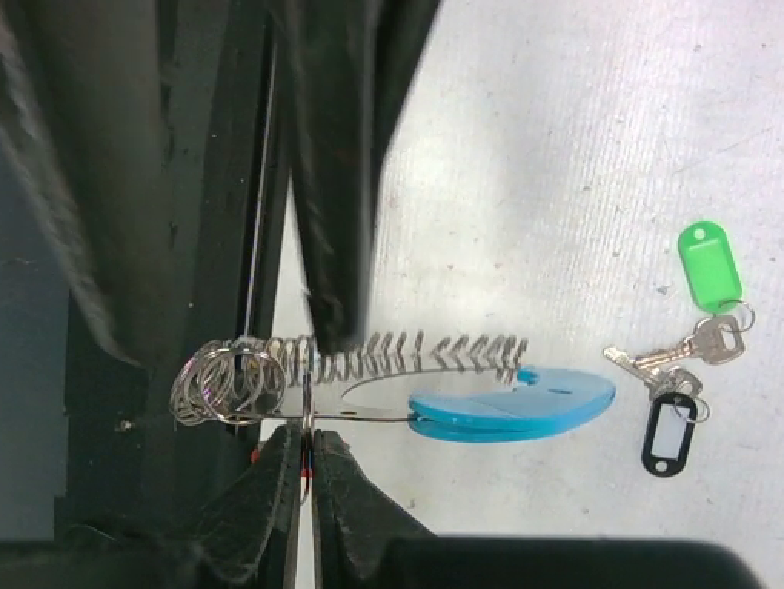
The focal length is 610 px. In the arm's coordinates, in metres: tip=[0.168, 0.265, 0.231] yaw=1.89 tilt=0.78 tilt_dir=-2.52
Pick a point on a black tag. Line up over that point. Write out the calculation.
Black tag: at (675, 411)
Where the gripper would land: (419, 350)
Error right in the picture ≈ 0.141 m
Error up in the picture ≈ -0.028 m
Picture right, in the arm's axes = (cos(yaw), sin(yaw)) = (cos(1.89), sin(1.89)) = (-0.314, 0.949)
Picture up, in the arm's axes = (-sin(yaw), cos(yaw)) = (-0.949, -0.314)
Move = error right × picture right + error up × picture up = 0.141 × (-0.314, 0.949) + (-0.028) × (-0.949, -0.314) = (-0.018, 0.143) m
Goal = tip + move = (0.168, 0.265) + (-0.018, 0.143) = (0.150, 0.408) m
Distance to move = √((-0.018)² + 0.143²) = 0.144 m
Lined up to begin with (within 0.02 m)? 0.144 ≥ 0.02, so no
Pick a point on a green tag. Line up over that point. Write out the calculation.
Green tag: at (701, 245)
Where the gripper would land: (419, 350)
Error right in the picture ≈ 0.148 m
Error up in the picture ≈ 0.062 m
Picture right, in the arm's axes = (cos(yaw), sin(yaw)) = (cos(1.89), sin(1.89)) = (-0.314, 0.949)
Picture up, in the arm's axes = (-sin(yaw), cos(yaw)) = (-0.949, -0.314)
Move = error right × picture right + error up × picture up = 0.148 × (-0.314, 0.949) + 0.062 × (-0.949, -0.314) = (-0.105, 0.121) m
Goal = tip + move = (0.168, 0.265) + (-0.105, 0.121) = (0.063, 0.386) m
Distance to move = √((-0.105)² + 0.121²) = 0.160 m
Lined up to begin with (within 0.02 m)? 0.160 ≥ 0.02, so no
